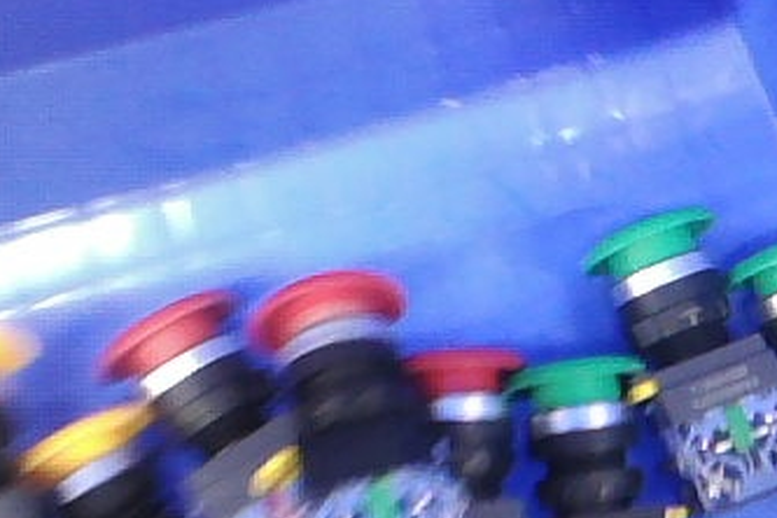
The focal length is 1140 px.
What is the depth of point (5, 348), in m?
0.26
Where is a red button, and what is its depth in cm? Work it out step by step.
Location: (183, 325)
Opposite edges: (101, 370), (234, 297)
Apparent size = sqrt((234 - 101)^2 + (370 - 297)^2) = 152 px
True size: about 3.7 cm
Depth = focal length * true size / apparent size = 1140 * 3.7 / 152 = 27.8 cm
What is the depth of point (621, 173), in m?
0.34
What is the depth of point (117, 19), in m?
0.32
